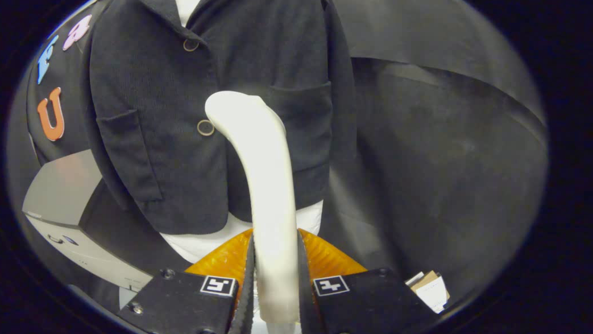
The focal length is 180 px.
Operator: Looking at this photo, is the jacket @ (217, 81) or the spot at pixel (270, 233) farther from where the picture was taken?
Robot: the jacket @ (217, 81)
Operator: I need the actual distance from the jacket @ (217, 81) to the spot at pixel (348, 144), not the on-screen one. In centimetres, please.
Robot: My estimate is 23.2 centimetres.
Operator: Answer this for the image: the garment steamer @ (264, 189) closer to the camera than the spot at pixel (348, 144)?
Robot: yep
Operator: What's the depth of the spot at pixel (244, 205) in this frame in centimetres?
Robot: The camera is 25.7 centimetres from the spot at pixel (244, 205).
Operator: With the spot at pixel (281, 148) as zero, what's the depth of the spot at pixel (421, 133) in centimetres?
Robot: 23.6 centimetres.
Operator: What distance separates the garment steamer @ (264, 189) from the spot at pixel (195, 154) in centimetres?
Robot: That's roughly 13.1 centimetres.
